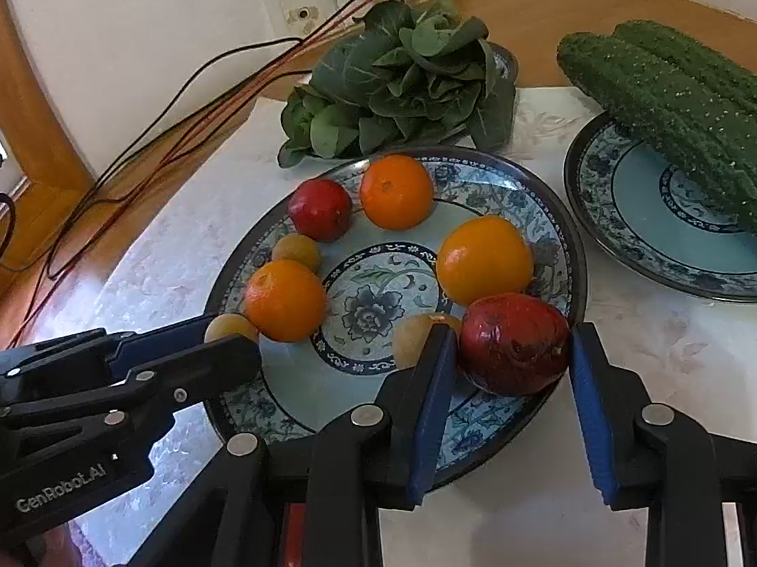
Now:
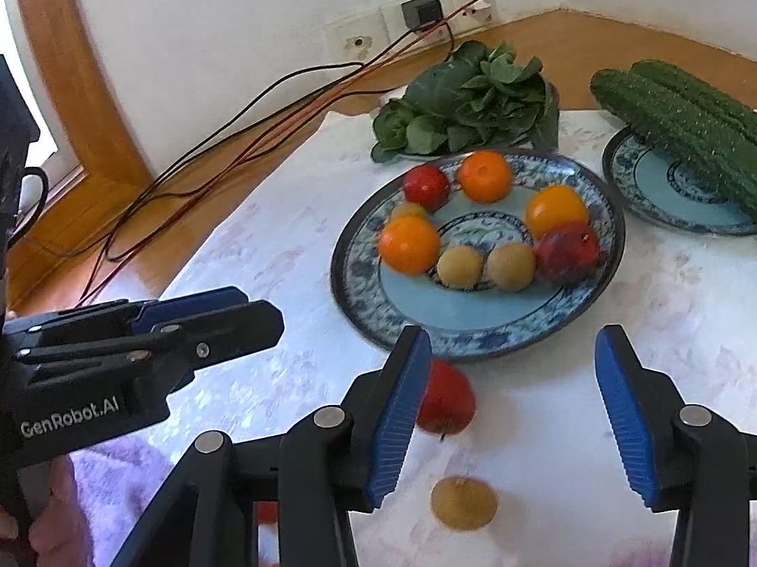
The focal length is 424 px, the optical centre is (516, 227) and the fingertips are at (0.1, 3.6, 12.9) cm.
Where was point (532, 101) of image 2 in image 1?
[470, 79]
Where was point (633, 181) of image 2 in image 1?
[609, 196]
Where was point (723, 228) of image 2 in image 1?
[741, 281]
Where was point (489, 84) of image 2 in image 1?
[409, 58]
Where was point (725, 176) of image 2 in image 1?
[751, 206]
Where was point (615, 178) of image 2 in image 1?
[582, 191]
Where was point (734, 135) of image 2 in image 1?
out of view
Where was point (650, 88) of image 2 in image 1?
[637, 58]
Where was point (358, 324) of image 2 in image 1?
[221, 412]
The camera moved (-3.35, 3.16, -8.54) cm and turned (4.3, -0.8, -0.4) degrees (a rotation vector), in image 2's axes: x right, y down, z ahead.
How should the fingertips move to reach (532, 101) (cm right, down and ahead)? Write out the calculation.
Same point in image 1: (470, 79)
Lens distortion: small
Corrected for the turn = (470, 79) rotated by (-4.3, 0.8, 0.4) degrees = (478, 114)
Parallax in x = 478 - 532 = -54 px
Pixels from centre = 478 - 516 = -38 px
Depth = (focal length * move right - pixels from centre * move ahead) / parallax = (424 * (-3.35) - (-38) * (-8.54)) / (-54) = (-1420.4 - 324.52) / (-54) = -1744.92 / (-54) = 32.3 cm
Right of the camera: about 1.2 cm
Down from the camera: about -9.9 cm
From the fingertips = (right, down, depth) - fingertips = (1.2, -9.9, 32.3) - (0.1, 3.6, 12.9) = (1.1, -13.5, 19.4) cm
Between the fingers? no
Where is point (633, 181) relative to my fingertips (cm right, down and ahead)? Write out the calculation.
Same point in image 1: (609, 196)
Lens distortion: small
Corrected for the turn = (609, 196) rotated by (-4.3, 0.8, 0.4) degrees = (615, 228)
Parallax in y = 228 - 181 = 47 px
Pixels from centre = 228 - 227 = 1 px
Depth = (focal length * move down - pixels from centre * move ahead) / parallax = (424 * 3.16 - 1 * (-8.54)) / 47 = (1339.84 - (-8.54)) / 47 = 1348.38 / 47 = 28.7 cm
Right of the camera: about 8.2 cm
Down from the camera: about -3.2 cm
From the fingertips = (right, down, depth) - fingertips = (8.2, -3.2, 28.7) - (0.1, 3.6, 12.9) = (8.1, -6.8, 15.8) cm
Between the fingers? no
